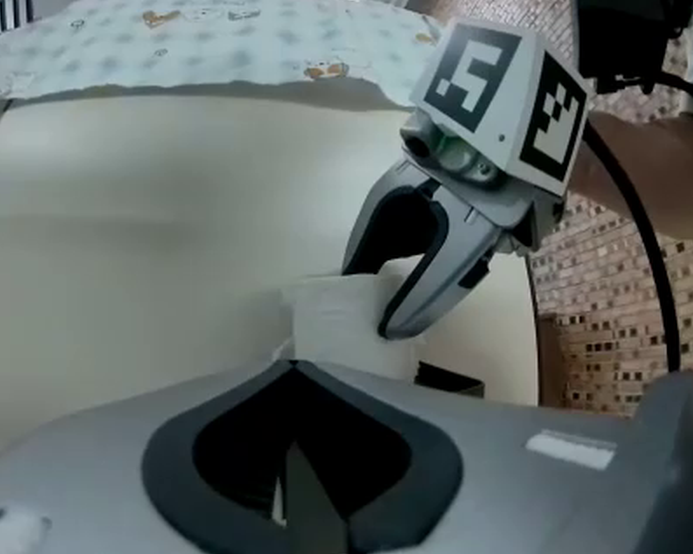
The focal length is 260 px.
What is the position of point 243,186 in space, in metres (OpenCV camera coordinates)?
(-0.117, -0.104, 0.274)

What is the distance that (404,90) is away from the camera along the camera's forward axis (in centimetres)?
37.1

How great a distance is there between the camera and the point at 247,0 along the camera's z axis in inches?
13.02

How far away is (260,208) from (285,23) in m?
0.383

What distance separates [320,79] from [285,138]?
0.106 meters

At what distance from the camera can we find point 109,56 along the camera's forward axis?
0.728 ft

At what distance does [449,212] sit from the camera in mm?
162

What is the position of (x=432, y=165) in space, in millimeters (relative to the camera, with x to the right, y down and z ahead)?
(60, -73, 169)

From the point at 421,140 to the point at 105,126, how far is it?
1.308ft

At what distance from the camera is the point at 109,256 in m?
0.213

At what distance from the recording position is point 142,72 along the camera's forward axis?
9.38 inches

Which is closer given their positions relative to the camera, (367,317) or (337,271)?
(367,317)

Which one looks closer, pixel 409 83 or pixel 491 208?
pixel 491 208

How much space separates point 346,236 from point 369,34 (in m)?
0.440

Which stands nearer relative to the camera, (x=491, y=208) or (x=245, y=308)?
(x=491, y=208)

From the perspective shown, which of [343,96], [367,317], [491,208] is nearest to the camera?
[491,208]

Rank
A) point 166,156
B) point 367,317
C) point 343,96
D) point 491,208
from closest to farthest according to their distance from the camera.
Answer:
point 491,208
point 367,317
point 166,156
point 343,96

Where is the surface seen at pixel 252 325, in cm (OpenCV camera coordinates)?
(-9.2, 5.1, 25.2)

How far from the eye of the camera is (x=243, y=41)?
0.298 metres

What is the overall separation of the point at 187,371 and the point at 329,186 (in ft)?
0.850

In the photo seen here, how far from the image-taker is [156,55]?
25.0 centimetres

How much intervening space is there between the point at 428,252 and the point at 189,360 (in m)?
0.233

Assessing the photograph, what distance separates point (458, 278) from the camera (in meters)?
0.157
